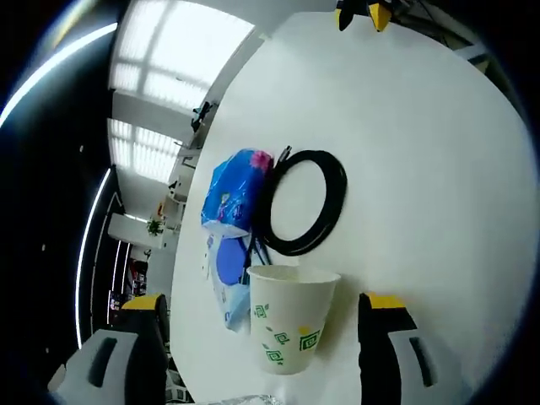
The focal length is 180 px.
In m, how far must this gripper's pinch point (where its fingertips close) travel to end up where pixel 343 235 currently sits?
0.083

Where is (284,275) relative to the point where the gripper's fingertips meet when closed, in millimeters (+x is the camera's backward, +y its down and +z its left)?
(-28, 4, -18)

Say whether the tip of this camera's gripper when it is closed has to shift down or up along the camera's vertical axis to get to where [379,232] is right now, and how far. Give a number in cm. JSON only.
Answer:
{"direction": "up", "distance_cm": 3.6}

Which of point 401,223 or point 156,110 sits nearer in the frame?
point 401,223

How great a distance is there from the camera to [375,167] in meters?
0.139

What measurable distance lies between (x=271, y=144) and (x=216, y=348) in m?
0.446

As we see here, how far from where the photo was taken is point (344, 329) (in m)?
0.117

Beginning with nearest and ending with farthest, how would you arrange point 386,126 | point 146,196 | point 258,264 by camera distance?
point 386,126
point 258,264
point 146,196

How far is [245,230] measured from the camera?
0.818 ft

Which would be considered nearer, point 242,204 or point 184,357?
point 242,204

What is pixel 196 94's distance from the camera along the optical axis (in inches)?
77.49

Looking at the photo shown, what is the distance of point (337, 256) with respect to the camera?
0.493ft

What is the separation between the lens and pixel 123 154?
3079 mm

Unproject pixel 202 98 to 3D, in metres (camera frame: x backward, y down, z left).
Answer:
(-2.033, -1.650, 0.918)

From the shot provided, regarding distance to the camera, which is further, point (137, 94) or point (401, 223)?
point (137, 94)

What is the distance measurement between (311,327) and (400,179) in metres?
0.134

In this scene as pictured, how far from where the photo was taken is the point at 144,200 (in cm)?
489.6

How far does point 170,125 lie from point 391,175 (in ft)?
10.773

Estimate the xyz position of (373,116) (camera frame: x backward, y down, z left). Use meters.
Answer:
(-0.149, -0.107, -0.116)

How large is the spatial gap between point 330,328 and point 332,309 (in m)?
0.019

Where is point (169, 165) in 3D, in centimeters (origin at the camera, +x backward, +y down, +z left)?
(-351.3, -109.8, 222.9)

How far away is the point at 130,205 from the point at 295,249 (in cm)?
691.0

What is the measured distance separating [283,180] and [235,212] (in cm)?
8.4

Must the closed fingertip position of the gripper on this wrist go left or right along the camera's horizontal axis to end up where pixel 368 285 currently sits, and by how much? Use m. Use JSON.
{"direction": "right", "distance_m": 0.082}

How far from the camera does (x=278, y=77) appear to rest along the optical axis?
1.633 feet

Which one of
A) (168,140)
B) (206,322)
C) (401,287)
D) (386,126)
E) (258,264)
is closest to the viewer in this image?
(401,287)

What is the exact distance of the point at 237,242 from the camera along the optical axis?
0.983ft
